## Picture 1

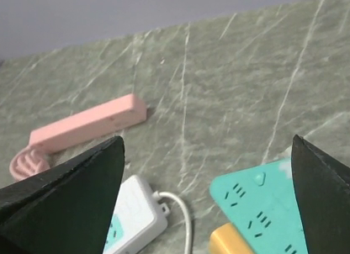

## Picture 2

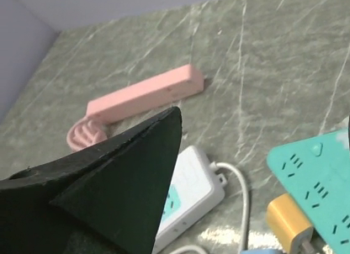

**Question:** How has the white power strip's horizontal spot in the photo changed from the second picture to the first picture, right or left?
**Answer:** Left

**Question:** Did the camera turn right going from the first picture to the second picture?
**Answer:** No

